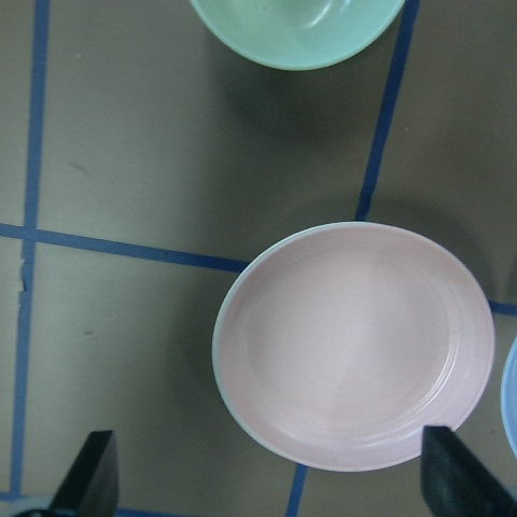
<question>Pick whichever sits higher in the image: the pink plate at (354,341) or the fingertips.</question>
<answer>the pink plate at (354,341)</answer>
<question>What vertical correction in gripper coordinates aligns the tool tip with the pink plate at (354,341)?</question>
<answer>down: 33 mm</answer>
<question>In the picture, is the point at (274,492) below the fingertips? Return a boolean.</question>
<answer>true</answer>
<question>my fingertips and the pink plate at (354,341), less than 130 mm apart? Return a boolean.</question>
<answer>false</answer>
